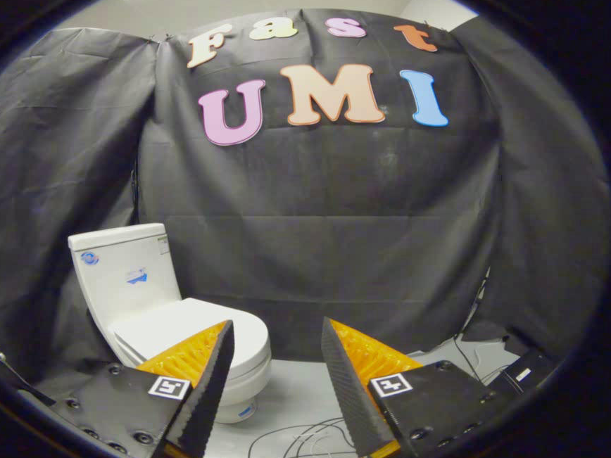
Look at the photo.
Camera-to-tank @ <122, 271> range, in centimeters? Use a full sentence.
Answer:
The tank @ <122, 271> appears at a camera distance of 49.9 centimeters.
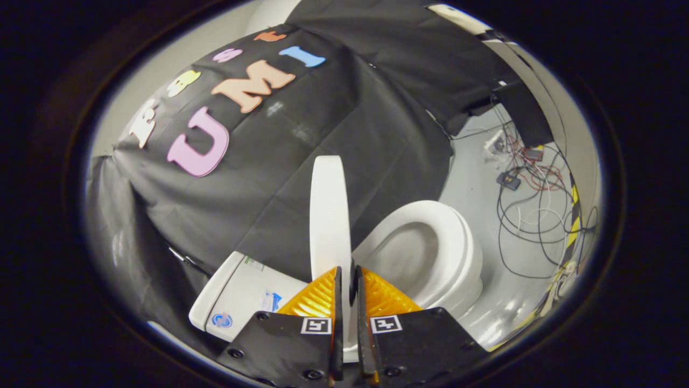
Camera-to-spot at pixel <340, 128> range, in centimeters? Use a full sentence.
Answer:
The spot at pixel <340, 128> appears at a camera distance of 73.4 centimeters.
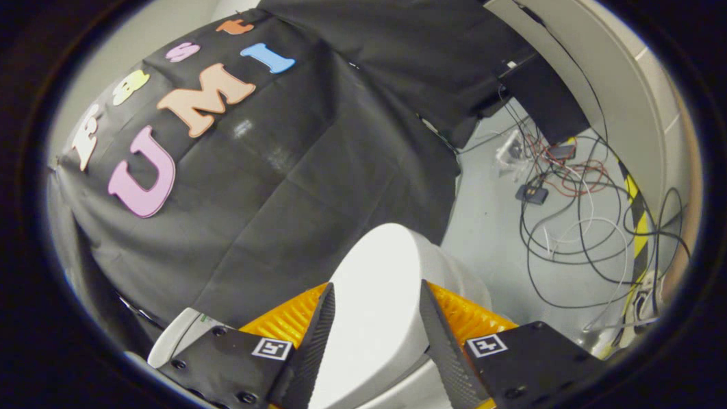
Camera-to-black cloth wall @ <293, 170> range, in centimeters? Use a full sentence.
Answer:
The black cloth wall @ <293, 170> appears at a camera distance of 74.7 centimeters.
